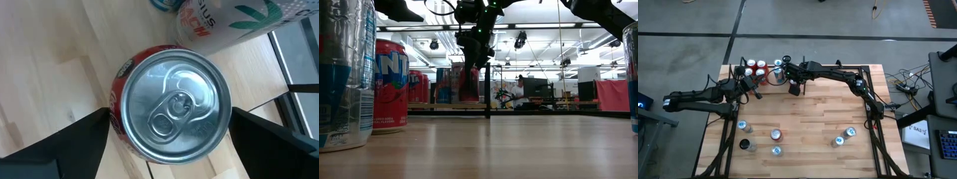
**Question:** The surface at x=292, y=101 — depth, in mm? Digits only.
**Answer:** 278

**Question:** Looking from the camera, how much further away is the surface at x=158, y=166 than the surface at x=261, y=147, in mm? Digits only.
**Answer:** 179

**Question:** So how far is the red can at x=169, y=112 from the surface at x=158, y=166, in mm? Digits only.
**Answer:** 191

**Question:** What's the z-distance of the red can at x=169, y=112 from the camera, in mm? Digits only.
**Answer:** 92

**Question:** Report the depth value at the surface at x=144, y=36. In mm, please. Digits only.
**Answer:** 211

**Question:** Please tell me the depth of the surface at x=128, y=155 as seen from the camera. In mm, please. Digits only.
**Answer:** 251

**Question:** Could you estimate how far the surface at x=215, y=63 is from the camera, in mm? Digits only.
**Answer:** 226

